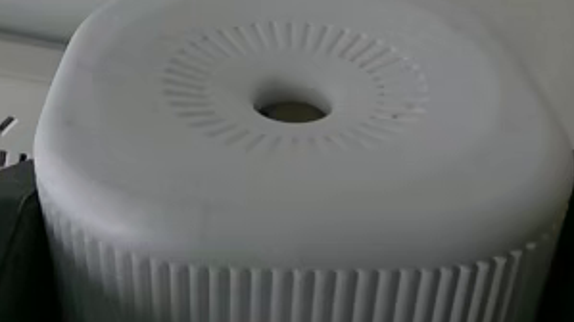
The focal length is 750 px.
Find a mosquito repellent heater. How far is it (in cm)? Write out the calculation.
Pixel: (306, 184)
Endpoints: (52, 244), (553, 244)
Span in the image = 553 - 52 = 501 px
Actual span ≈ 4.9 cm
Distance from the camera = focal length · actual span / span in the image = 750 · 4.9 / 501 = 7.3 cm
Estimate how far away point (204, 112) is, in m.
0.080
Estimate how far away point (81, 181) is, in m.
0.070
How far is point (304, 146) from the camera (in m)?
0.074
